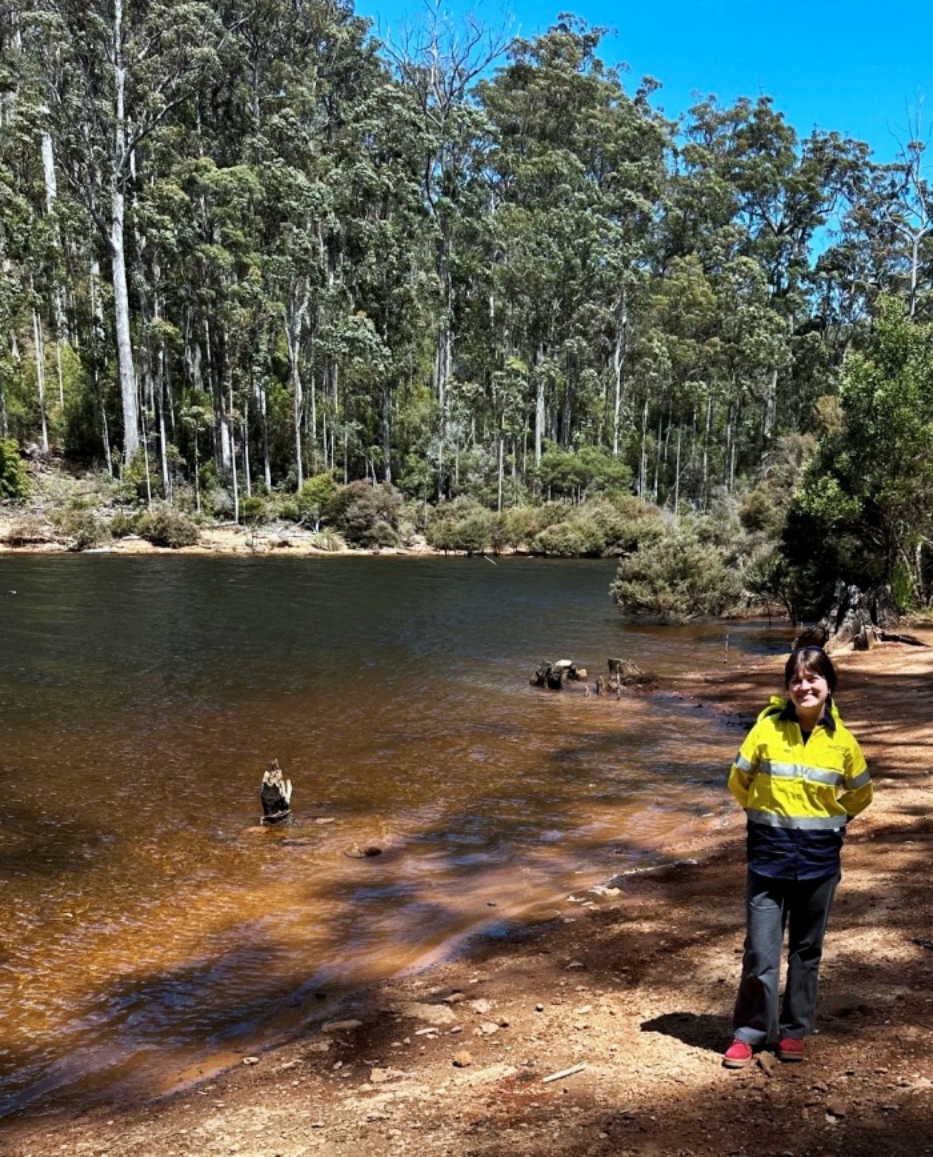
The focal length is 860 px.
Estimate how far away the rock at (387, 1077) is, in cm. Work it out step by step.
Opposite edges: (369, 1076), (404, 1077)
Real size ≈ 16.8 cm
Size in the image = √((404 − 369)² + (1077 − 1076)²) = 35 px
Distance from the camera = focal length × real size ÷ size in the image = 860 × 16.8 ÷ 35 = 412.8 cm
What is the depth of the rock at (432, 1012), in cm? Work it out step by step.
Opposite edges: (401, 1012), (456, 1017)
Real size ≈ 30.8 cm
Size in the image = √((456 − 401)² + (1017 − 1012)²) = 55 px
Distance from the camera = focal length × real size ÷ size in the image = 860 × 30.8 ÷ 55 = 481.6 cm
